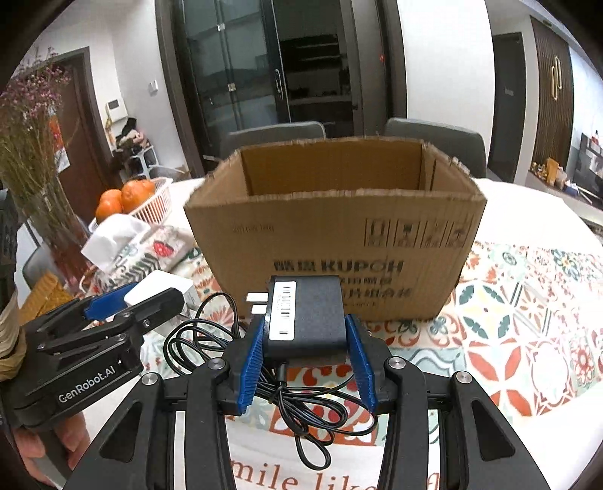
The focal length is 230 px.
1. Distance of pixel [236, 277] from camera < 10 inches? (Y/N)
Y
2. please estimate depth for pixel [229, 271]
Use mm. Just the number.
202
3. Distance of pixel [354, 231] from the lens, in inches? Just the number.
6.3
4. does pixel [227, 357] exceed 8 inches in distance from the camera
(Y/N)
N
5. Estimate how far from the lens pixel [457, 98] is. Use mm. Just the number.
872
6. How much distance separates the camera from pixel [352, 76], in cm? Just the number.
113.9
